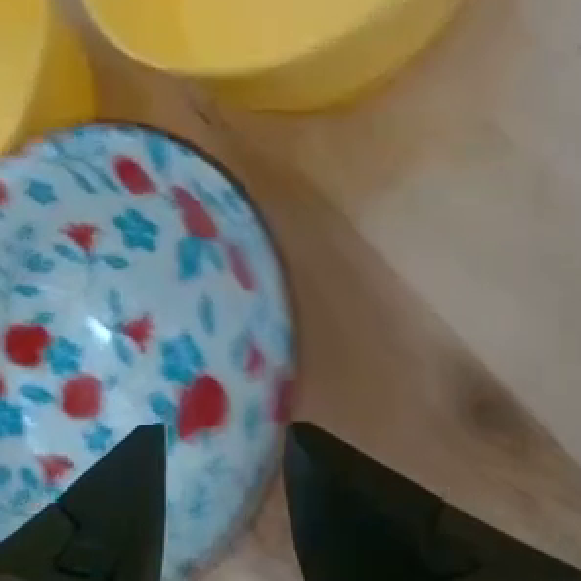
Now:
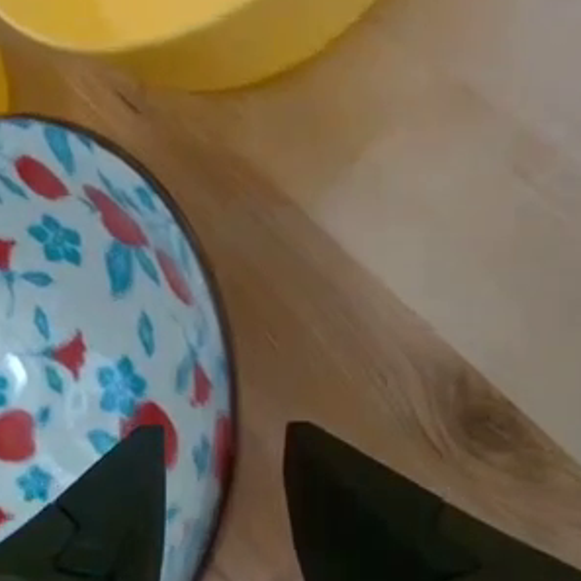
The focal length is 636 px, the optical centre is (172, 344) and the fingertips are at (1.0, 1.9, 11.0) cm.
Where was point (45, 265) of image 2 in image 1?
[123, 250]
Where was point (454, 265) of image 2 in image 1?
[476, 275]
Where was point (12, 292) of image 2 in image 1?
[92, 272]
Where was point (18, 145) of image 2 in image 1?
[121, 148]
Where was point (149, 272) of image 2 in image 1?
[215, 263]
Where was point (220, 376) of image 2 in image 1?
[277, 352]
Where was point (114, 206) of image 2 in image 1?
[196, 204]
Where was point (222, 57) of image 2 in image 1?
[296, 85]
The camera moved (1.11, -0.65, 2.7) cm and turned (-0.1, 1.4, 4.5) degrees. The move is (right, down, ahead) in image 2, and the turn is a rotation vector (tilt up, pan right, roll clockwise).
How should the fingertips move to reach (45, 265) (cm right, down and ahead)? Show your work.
Same point in image 1: (123, 250)
Lens distortion: small
Without the rotation = (123, 250) rotated by (0.1, -1.4, -4.5) degrees = (100, 253)
Disparity in x = 100 − 45 = 55 px
Pixels from centre = 100 − 172 = -72 px
Depth = (focal length × move right − pixels from centre × move ahead) / disparity = (636 × 1.11 − (-72) × 2.7) / 55 = (705.96 − (-194.4)) / 55 = 900.36 / 55 = 16.4 cm
Right of the camera = (x − centre x) × depth / focal length = (45 − 172) × 16.4 / 636 = -3.3 cm
Down from the camera = (y − centre y) × depth / focal length = (265 − 344) × 16.4 / 636 = -2.0 cm
From the fingertips = (right, down, depth) − fingertips = (-3.3, -2.0, 16.4) − (1.0, 1.9, 11.0) = (-4.3, -3.9, 5.4) cm
Would the fingertips close on that exact spot? no
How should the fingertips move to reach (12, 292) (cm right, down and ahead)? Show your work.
Same point in image 1: (92, 272)
Lens distortion: small
Without the rotation = (92, 272) rotated by (0.1, -1.4, -4.5) degrees = (71, 278)
Disparity in x = 71 − 12 = 59 px
Pixels from centre = 71 − 172 = -101 px
Depth = (focal length × move right − pixels from centre × move ahead) / disparity = (636 × 1.11 − (-101) × 2.7) / 59 = (705.96 − (-272.7)) / 59 = 978.66 / 59 = 16.6 cm
Right of the camera = (x − centre x) × depth / focal length = (12 − 172) × 16.6 / 636 = -4.2 cm
Down from the camera = (y − centre y) × depth / focal length = (292 − 344) × 16.6 / 636 = -1.4 cm
From the fingertips = (right, down, depth) − fingertips = (-4.2, -1.4, 16.6) − (1.0, 1.9, 11.0) = (-5.2, -3.3, 5.6) cm
Would the fingertips close on that exact spot? no
